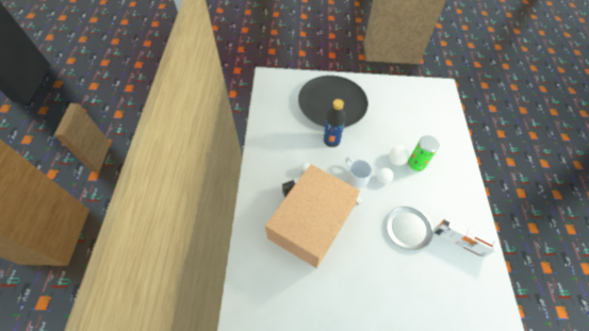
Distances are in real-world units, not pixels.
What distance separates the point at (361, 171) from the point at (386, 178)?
~9.1 cm
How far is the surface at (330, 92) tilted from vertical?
~90°
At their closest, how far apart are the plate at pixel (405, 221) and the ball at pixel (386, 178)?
~8.3 cm
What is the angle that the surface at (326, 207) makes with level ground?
~0°
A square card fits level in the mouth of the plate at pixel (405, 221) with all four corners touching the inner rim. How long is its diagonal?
~14.3 cm
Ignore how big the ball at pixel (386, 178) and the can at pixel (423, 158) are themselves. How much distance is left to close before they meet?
~8.5 cm
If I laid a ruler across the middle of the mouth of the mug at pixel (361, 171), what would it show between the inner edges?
~6.9 cm
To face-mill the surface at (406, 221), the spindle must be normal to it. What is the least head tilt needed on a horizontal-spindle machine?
~90°
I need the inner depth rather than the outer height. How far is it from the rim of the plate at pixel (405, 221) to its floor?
~0.8 cm
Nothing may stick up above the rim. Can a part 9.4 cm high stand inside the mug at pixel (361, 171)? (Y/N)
N
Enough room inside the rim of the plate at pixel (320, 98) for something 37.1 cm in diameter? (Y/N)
N
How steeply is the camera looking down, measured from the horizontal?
~57°
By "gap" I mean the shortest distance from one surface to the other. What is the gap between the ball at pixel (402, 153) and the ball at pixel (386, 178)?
~3.6 cm
